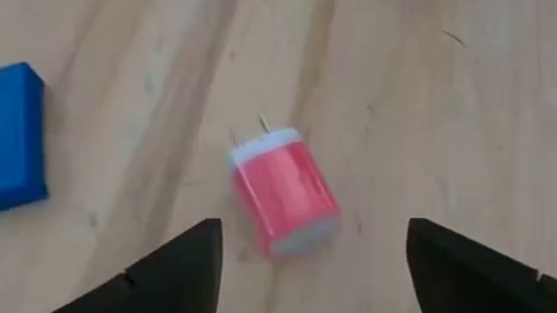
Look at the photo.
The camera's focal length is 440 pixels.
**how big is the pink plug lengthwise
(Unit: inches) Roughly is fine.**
It's 2 in long.

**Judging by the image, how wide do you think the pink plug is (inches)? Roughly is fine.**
About 1 in.

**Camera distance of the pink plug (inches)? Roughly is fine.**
Approximately 5 in.

